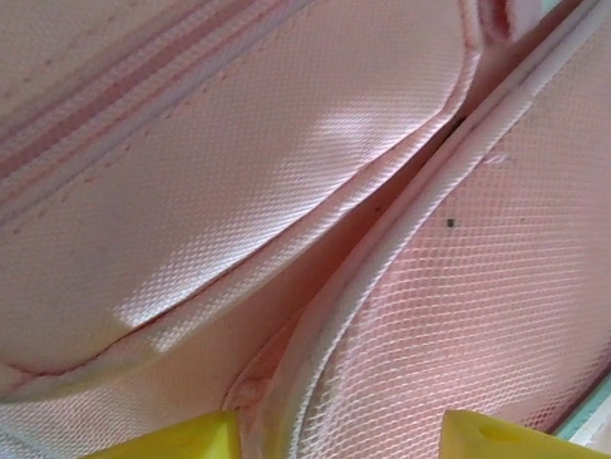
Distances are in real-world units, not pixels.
A straight line from point (448, 427) to point (508, 442) would be 1.3 centimeters long.
In this image, the depth of point (508, 442) is roughly 7.3 centimeters.
The range from the camera to point (557, 458) is 6.7 centimeters.
The straight-line distance between point (484, 435) and point (532, 452) is 0.8 centimeters.
Point (484, 435) lies at roughly 7.5 centimeters from the camera.
The depth of point (532, 452) is 6.9 centimeters.
The estimated depth of point (448, 427) from the camera is 8.4 centimeters.
